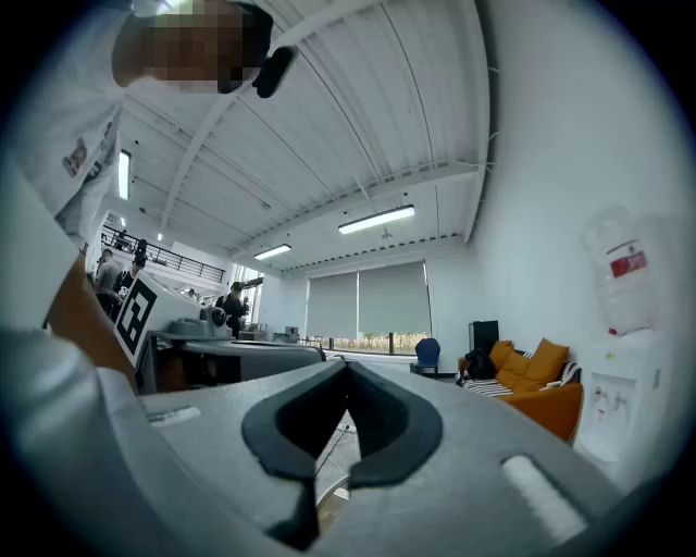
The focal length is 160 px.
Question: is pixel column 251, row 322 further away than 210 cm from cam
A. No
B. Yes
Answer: B. Yes

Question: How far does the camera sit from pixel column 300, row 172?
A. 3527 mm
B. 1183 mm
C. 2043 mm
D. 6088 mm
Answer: C. 2043 mm

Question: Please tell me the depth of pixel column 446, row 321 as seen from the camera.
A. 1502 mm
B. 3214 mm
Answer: B. 3214 mm

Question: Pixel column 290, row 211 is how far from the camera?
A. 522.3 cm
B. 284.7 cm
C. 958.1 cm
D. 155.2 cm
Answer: B. 284.7 cm

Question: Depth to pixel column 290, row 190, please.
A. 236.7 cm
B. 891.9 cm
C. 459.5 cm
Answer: A. 236.7 cm

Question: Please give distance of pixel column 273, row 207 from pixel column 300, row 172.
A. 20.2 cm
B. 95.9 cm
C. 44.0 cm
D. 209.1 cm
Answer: B. 95.9 cm

